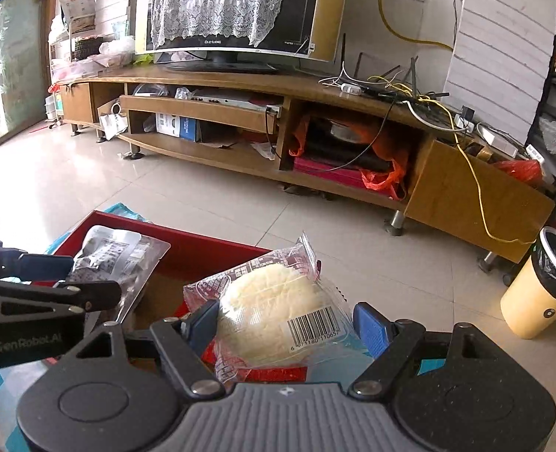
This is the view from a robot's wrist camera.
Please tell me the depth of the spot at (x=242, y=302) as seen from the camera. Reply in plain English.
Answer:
The camera is 0.127 m from the spot at (x=242, y=302).
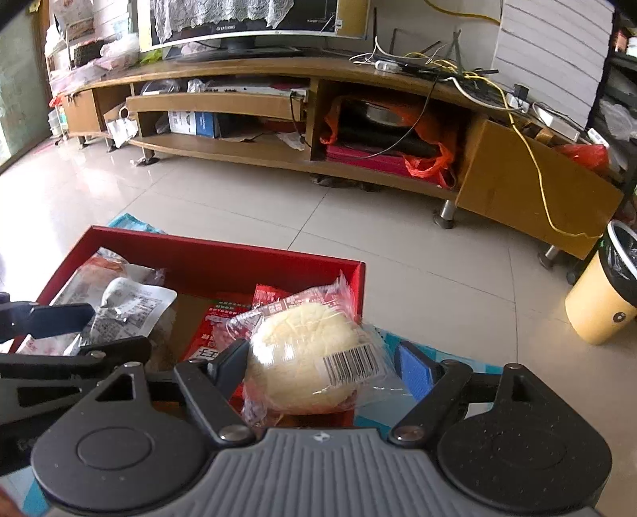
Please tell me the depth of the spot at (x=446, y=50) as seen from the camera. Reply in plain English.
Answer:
The camera is 0.656 m from the spot at (x=446, y=50).
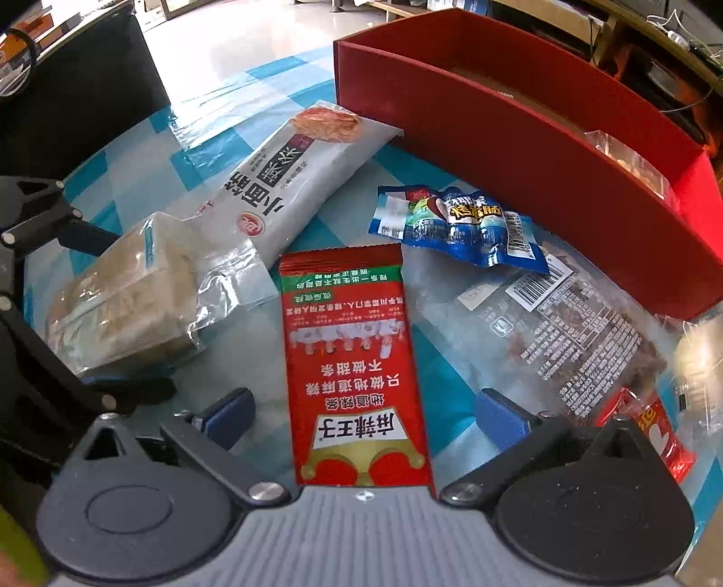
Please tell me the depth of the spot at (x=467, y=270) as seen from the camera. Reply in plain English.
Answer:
The camera is 0.164 m from the spot at (x=467, y=270).
